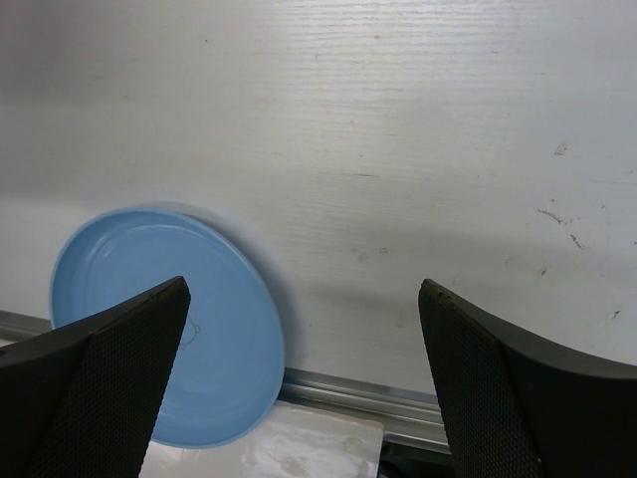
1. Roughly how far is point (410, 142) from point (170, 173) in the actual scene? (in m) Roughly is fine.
0.17 m
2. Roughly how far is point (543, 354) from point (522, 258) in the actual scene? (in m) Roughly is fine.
0.18 m
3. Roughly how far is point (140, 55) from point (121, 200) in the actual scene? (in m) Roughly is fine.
0.11 m
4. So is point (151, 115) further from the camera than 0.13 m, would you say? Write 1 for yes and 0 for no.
1
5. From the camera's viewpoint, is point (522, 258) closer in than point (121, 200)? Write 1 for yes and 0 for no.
1
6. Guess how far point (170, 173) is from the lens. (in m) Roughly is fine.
0.28 m
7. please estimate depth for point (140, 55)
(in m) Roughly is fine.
0.26 m
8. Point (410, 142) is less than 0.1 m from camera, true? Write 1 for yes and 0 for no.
0
